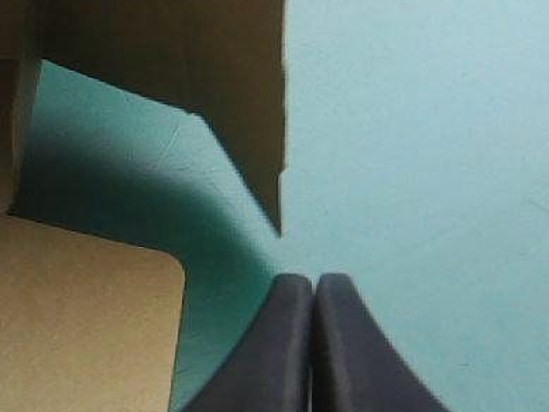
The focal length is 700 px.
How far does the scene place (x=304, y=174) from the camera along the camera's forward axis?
1.282 feet

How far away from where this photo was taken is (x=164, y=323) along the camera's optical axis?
0.324 m

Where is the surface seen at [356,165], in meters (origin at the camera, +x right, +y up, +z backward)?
(0.047, 0.023, -0.395)

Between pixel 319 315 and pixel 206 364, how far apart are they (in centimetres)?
21.8

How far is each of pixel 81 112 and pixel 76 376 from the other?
182 mm

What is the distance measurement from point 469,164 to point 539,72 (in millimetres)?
109

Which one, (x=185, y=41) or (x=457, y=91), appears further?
(x=457, y=91)

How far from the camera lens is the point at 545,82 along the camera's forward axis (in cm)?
44.5

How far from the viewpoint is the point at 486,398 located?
0.298 meters

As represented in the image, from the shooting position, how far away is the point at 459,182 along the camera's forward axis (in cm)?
38.4

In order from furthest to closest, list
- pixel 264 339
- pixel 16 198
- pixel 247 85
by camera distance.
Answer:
pixel 16 198 → pixel 247 85 → pixel 264 339

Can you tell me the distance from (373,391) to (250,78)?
0.212 meters

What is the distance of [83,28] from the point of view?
366mm

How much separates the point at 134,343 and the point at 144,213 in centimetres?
7.9

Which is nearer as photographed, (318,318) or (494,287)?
(318,318)

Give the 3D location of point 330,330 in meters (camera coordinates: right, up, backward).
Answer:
(0.008, -0.017, -0.099)

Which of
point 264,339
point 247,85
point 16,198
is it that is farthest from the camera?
point 16,198

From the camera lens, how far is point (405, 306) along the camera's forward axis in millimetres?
329

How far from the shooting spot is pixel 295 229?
0.363 m

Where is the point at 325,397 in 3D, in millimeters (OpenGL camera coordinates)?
(7, -25, -95)

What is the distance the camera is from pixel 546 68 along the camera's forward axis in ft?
1.496

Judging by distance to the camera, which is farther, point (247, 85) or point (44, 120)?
point (44, 120)

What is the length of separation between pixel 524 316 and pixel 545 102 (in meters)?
0.168
